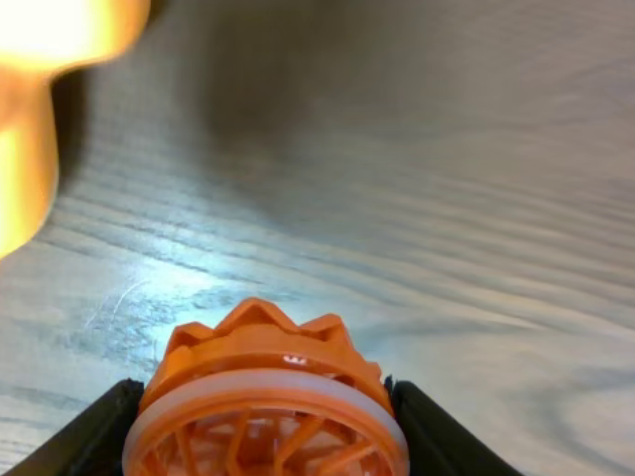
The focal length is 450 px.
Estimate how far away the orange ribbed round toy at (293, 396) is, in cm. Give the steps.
True size ≈ 4.1 cm
Edge pixels: (144, 396), (387, 396)
Size in the image = 387 - 144 = 243 px
Depth = focal length * true size / size in the image = 450 * 4.1 / 243 = 7.6 cm
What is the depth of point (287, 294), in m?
0.19
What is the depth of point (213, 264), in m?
0.19
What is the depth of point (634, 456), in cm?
22.5
